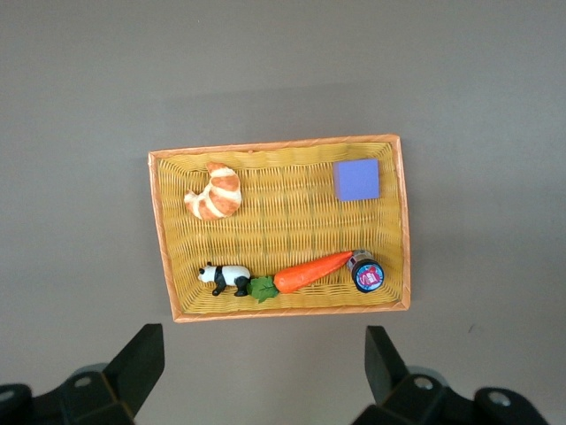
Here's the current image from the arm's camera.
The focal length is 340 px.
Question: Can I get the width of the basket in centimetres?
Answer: 27.9 cm

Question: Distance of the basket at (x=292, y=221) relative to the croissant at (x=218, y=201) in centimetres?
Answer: 13.4 cm

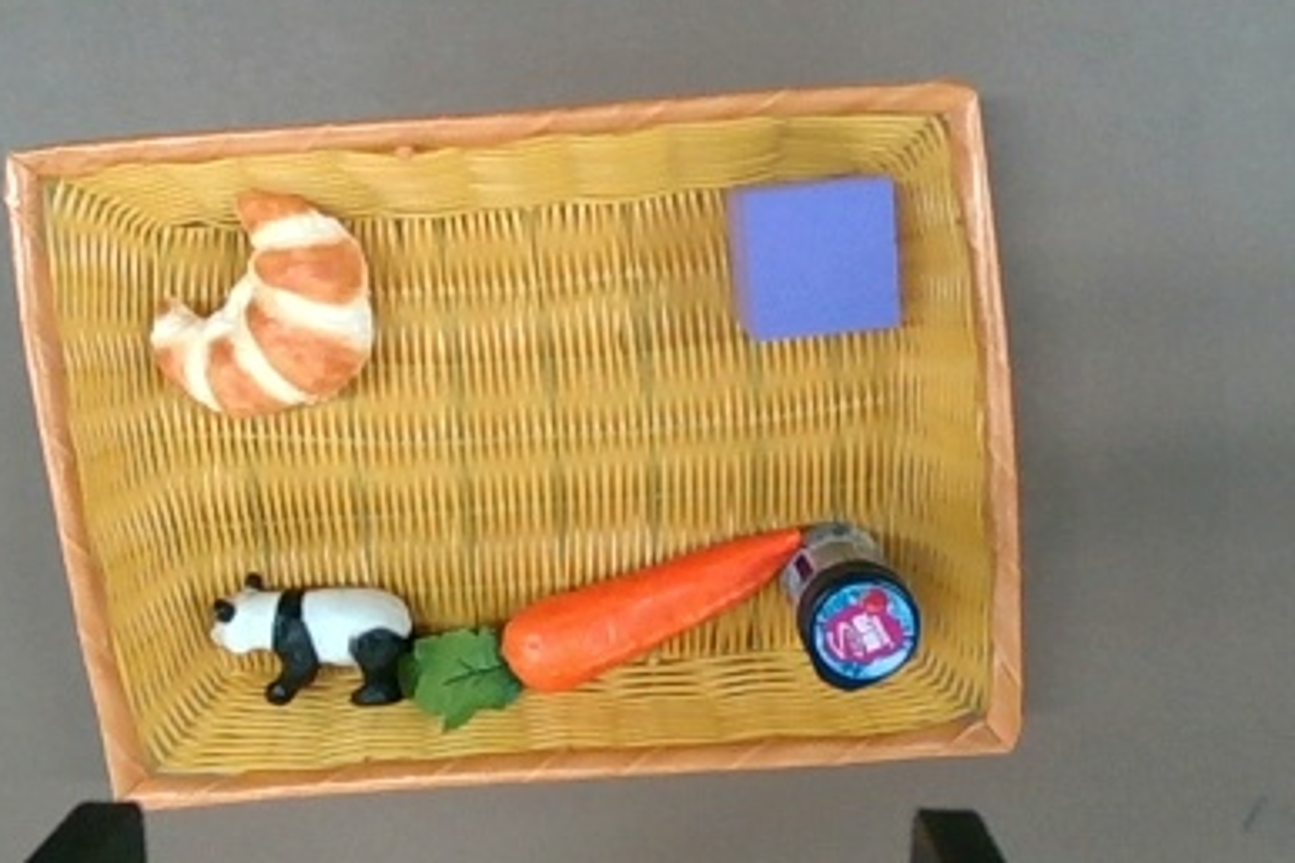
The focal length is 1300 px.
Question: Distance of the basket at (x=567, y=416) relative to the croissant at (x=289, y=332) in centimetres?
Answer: 13.1 cm

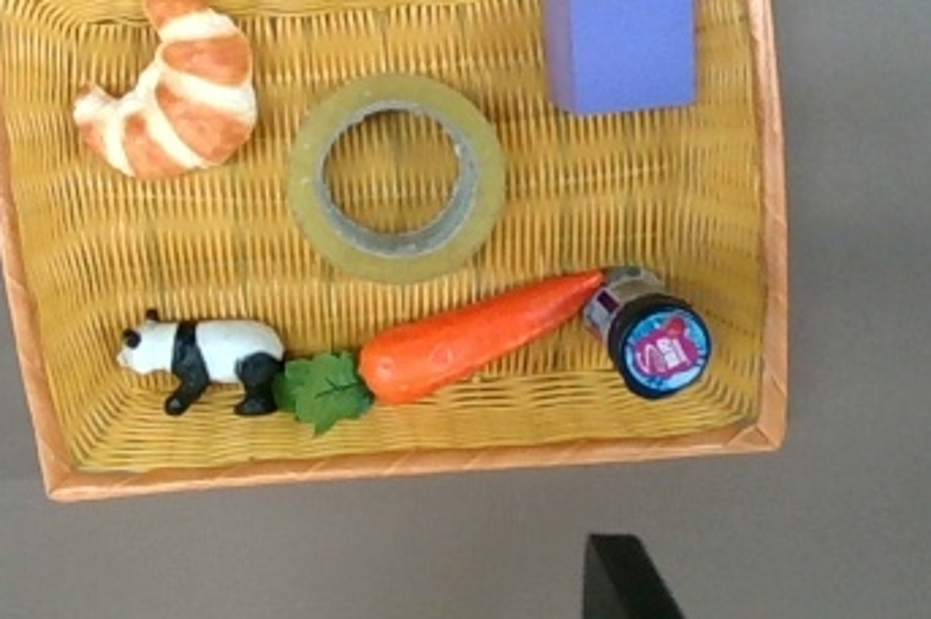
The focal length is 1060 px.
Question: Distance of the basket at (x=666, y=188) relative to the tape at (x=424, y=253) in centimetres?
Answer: 14.7 cm

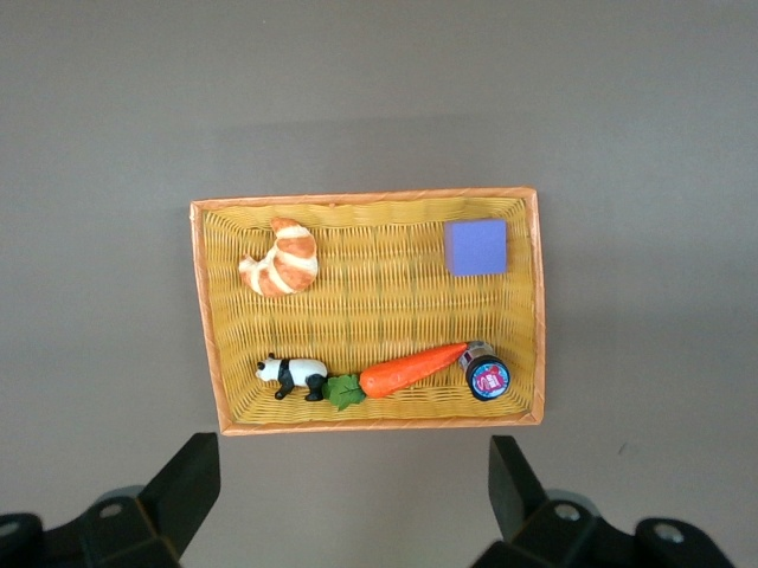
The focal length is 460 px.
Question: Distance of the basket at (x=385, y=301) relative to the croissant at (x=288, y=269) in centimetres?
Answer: 13.2 cm

